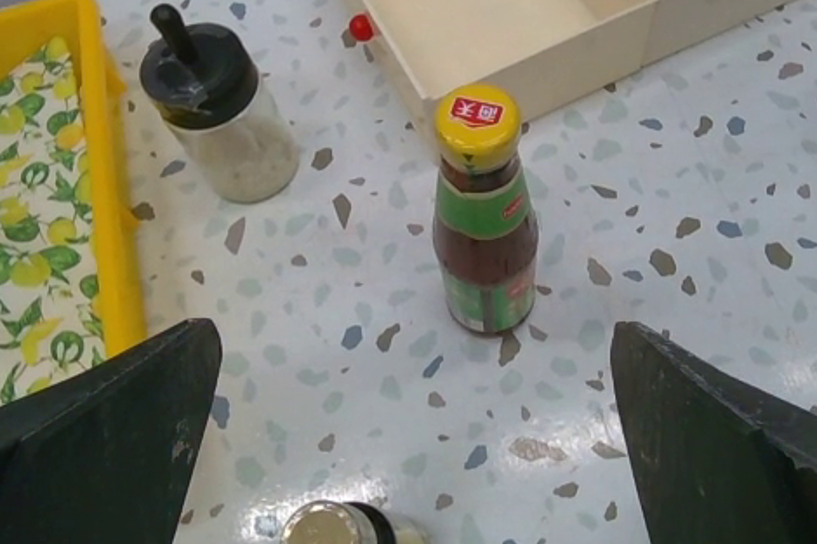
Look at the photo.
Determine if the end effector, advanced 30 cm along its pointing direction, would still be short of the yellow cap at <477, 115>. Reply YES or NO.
NO
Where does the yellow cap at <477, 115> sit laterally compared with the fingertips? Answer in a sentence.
To line the gripper up with the yellow cap at <477, 115>, it needs to move 1.9 cm to the right.
